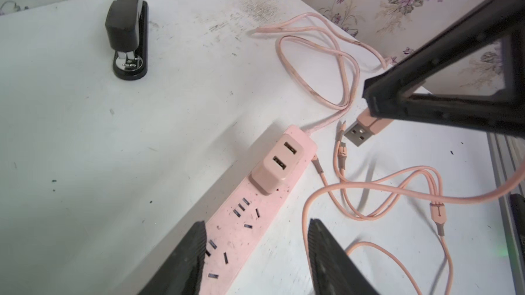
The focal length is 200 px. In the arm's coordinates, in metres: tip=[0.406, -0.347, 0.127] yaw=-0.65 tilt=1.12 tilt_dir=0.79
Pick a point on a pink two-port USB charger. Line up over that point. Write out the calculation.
Pink two-port USB charger: pixel (277, 167)
Spot straight below the gripper: (232, 248)
Error right in the image ≈ 0.026 m
Error up in the image ≈ 0.050 m
Image right, in the arm's axes = (cos(yaw), sin(yaw)) = (cos(-0.65), sin(-0.65)) = (0.796, -0.605)
Image up, in the arm's axes = (-sin(yaw), cos(yaw)) = (0.605, 0.796)
Move = error right · image right + error up · image up = 0.026 · (0.796, -0.605) + 0.050 · (0.605, 0.796) = (0.051, 0.024) m
New position = tip + move = (0.406, -0.347) + (0.051, 0.024) = (0.457, -0.323) m
Distance to move = √(0.051² + 0.024²) = 0.056 m
Already lined up (within 0.02 m)? 0.056 ≥ 0.02, so no
